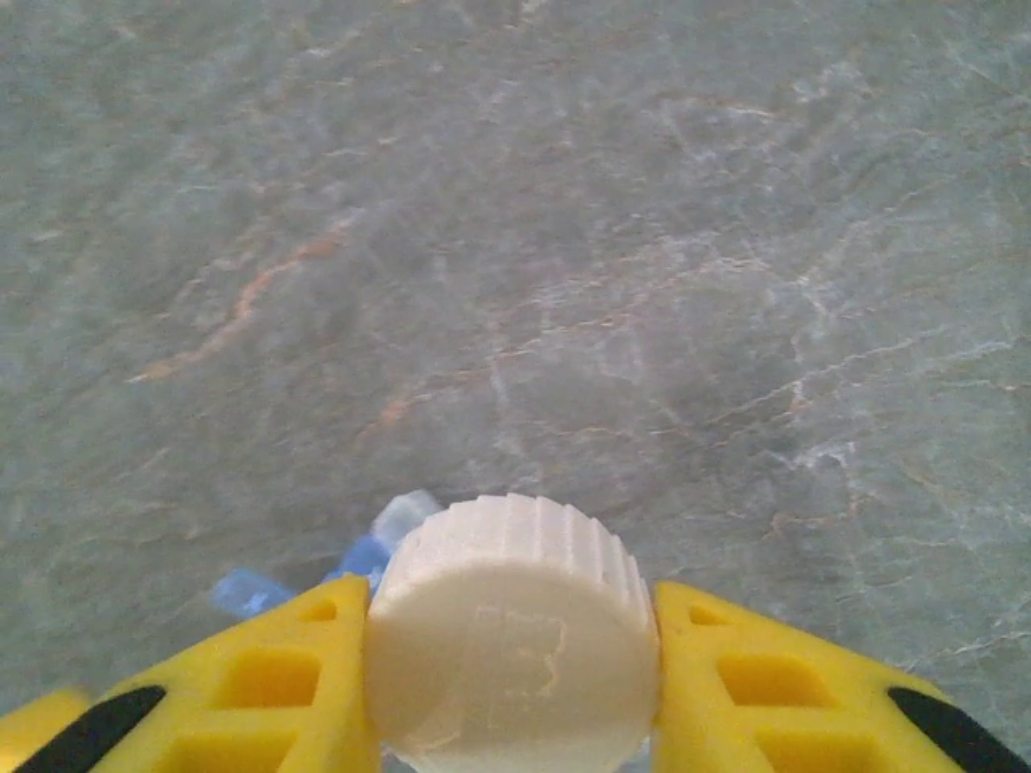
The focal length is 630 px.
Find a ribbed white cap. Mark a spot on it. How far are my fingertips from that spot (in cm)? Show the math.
Where the fingertips would meet: at (524, 618), depth ≈ 9.3 cm
Ribbed white cap: at (513, 632), depth ≈ 7.7 cm
Ahead = object depth − fingertip depth = 7.7 − 9.3 = -1.6 cm
Right of the fingertips ≈ -0.1 cm
Down from the fingertips ≈ -0.4 cm
Distance = √(ahead² + right² + down²) = √((-1.6)² + (-0.1)² + (-0.4)²) = 1.7 cm
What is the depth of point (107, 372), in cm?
39.7
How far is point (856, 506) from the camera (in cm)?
26.0
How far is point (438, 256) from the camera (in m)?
0.319
